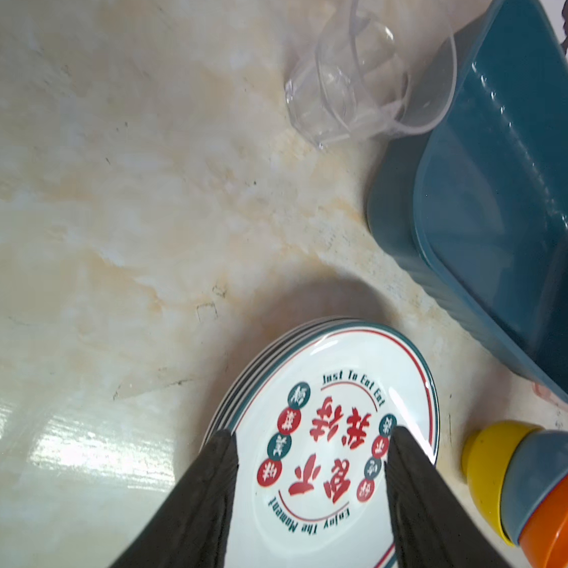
Operator: Which one, up or down in the camera frame, makes the tool point straight at the orange bowl at (556, 530)? Answer in a sentence.
Robot: In image space, the end effector points at the orange bowl at (556, 530) after moving down.
Operator: From the tips of the fingers, how far is it to the yellow bowl at (492, 444)? No need to be exact. Answer in a sentence.
Robot: Measured from the fingertips, the yellow bowl at (492, 444) is 13 inches away.
Operator: What distance along the pointing axis separates the jaws from the orange bowl at (556, 530)? No need to be exact. Answer in a sentence.
Robot: The fingertips would draw level with the orange bowl at (556, 530) after a forward move of 4 inches.
